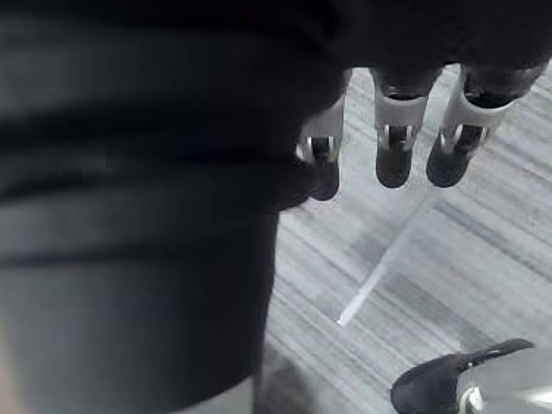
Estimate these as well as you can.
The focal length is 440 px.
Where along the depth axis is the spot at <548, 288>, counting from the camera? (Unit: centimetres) About 48.3 centimetres.
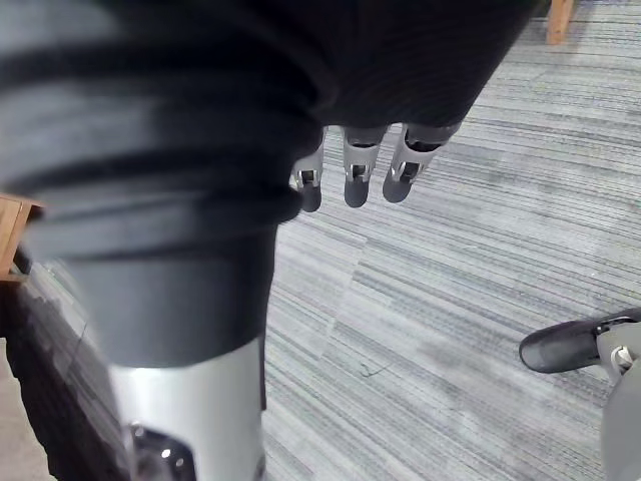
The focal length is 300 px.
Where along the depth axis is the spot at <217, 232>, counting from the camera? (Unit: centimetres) About 5.5 centimetres.
